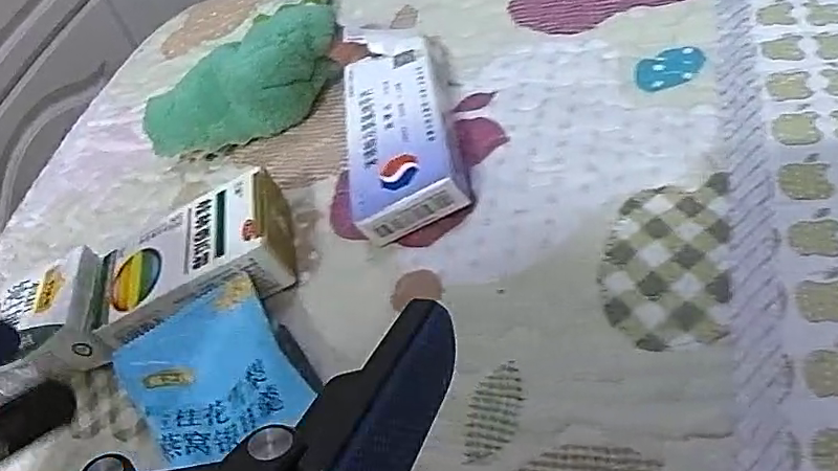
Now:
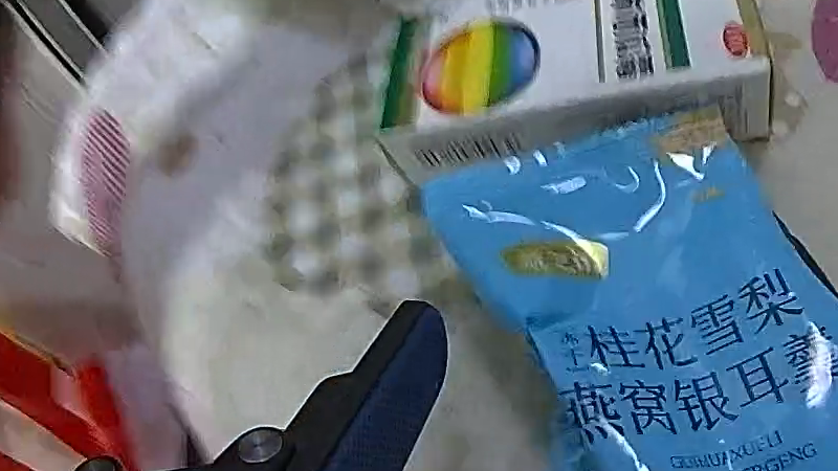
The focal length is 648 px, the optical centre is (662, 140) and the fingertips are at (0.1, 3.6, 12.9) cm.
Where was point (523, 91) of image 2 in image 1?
[153, 288]
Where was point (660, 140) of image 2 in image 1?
[218, 301]
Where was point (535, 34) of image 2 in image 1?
[159, 251]
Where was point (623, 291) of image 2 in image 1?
[197, 389]
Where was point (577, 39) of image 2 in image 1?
[178, 250]
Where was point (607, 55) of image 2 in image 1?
[190, 257]
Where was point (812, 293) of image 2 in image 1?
[278, 371]
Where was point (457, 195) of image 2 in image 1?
[126, 356]
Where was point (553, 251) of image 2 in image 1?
[166, 374]
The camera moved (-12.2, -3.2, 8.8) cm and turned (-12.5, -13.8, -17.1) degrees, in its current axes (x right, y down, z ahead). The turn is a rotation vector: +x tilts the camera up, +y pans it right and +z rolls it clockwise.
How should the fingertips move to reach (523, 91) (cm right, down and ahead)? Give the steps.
Same point in image 1: (153, 288)
Lens distortion: too large to triangulate
Depth ≈ 15.7 cm
Right of the camera = (x − centre x) × depth ÷ focal length = (523 − 662) × 15.7 ÷ 648 = -3.4 cm
Down from the camera = (y − centre y) × depth ÷ focal length = (91 − 140) × 15.7 ÷ 648 = -1.2 cm
Offset = (right, down, depth) − fingertips = (-3.4, -1.2, 15.7) − (0.1, 3.6, 12.9) = (-3.5, -4.8, 2.8) cm
Would closing now pinch that exact spot? no
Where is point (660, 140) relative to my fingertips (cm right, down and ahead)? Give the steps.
Same point in image 1: (218, 301)
Lens distortion: too large to triangulate
Depth ≈ 15.2 cm
Right of the camera = (x − centre x) × depth ÷ focal length = (660 − 662) × 15.2 ÷ 648 = 0.0 cm
Down from the camera = (y − centre y) × depth ÷ focal length = (140 − 140) × 15.2 ÷ 648 = 0.0 cm
Offset = (right, down, depth) − fingertips = (0.0, 0.0, 15.2) − (0.1, 3.6, 12.9) = (-0.1, -3.6, 2.3) cm
Would closing now pinch that exact spot? no
